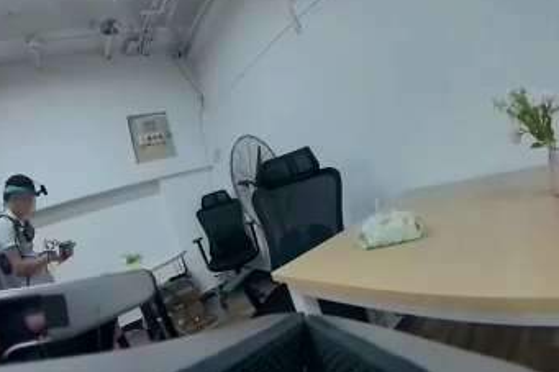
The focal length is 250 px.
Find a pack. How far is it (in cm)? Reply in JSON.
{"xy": [390, 231], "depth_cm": 60.9}
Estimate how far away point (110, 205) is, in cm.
209.4
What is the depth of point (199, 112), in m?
2.750
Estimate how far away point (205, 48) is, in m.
2.435
